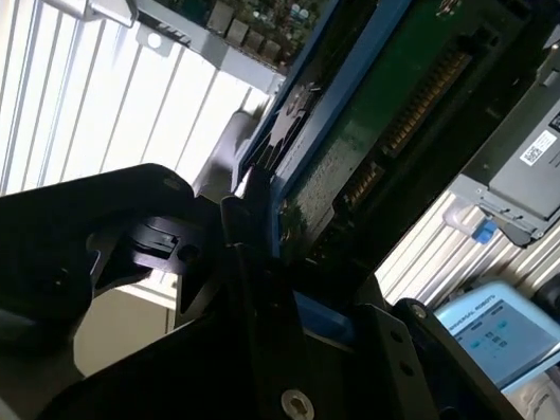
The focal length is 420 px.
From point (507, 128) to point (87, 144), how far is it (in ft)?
1.40

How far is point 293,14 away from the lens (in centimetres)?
40.2

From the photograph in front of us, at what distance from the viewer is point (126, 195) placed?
3.83 inches

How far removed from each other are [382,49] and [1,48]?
1.501 feet

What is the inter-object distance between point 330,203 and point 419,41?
4.3cm

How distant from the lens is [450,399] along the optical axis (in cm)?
10.0

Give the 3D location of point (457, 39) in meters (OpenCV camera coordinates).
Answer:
(0.037, -0.035, 0.089)

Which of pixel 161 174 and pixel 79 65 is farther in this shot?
pixel 79 65

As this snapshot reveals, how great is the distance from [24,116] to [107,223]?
1.495ft

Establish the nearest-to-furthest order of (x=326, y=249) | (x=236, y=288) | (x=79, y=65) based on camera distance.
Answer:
1. (x=236, y=288)
2. (x=326, y=249)
3. (x=79, y=65)

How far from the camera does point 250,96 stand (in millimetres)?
453

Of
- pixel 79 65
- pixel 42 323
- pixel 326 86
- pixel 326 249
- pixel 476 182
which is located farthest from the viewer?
pixel 79 65

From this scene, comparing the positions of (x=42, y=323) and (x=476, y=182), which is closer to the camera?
(x=42, y=323)

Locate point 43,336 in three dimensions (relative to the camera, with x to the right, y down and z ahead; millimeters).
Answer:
(-38, 20, 65)

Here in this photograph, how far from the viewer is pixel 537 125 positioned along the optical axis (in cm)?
31.3

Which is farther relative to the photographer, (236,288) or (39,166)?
(39,166)

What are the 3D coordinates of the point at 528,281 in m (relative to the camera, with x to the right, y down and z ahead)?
(0.355, 0.103, 0.600)

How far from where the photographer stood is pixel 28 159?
485 millimetres

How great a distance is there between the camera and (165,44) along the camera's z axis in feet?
0.94

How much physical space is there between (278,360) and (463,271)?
56.7cm

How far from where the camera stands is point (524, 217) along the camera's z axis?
344mm

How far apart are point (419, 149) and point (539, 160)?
0.28 metres

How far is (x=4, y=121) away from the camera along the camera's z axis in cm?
46.2
